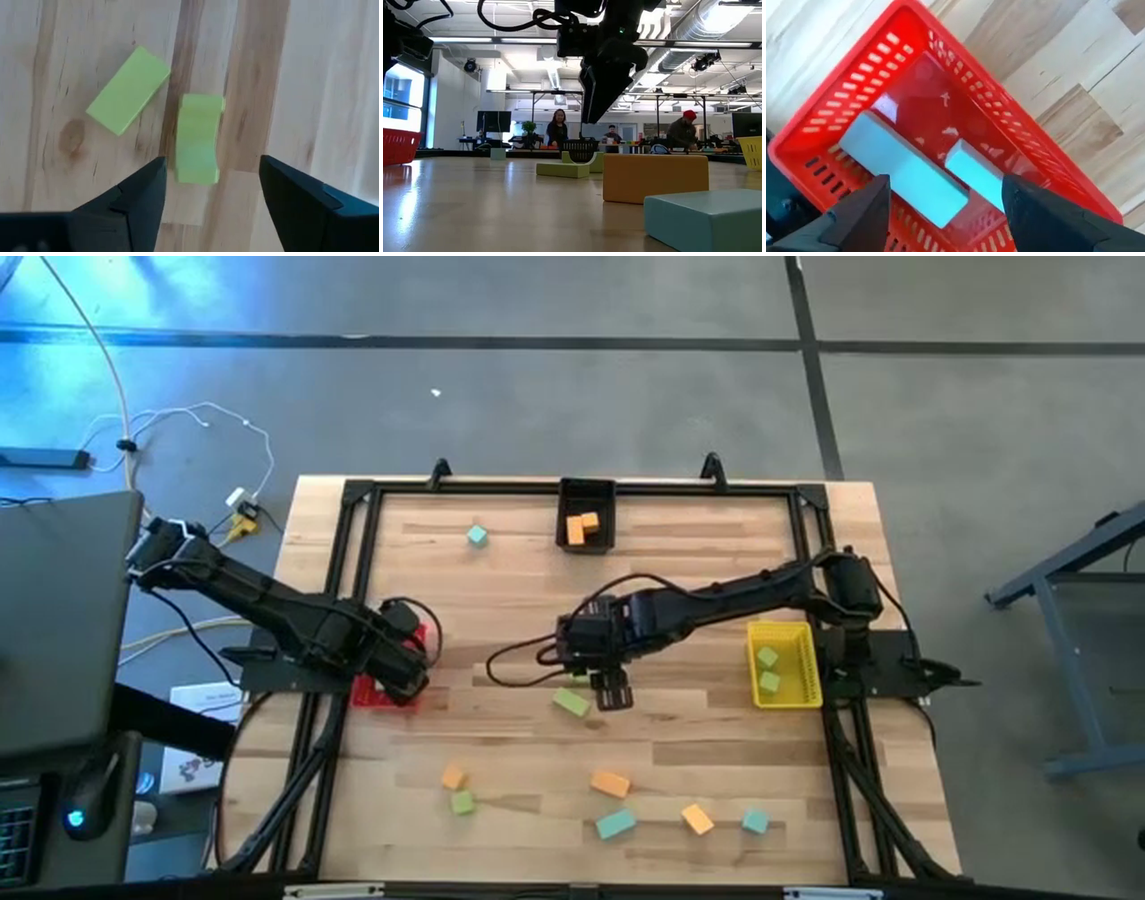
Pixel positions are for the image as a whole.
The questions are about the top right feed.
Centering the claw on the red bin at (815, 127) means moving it 73 mm left and 4 mm up.
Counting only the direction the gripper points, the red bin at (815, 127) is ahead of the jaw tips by 62 mm.
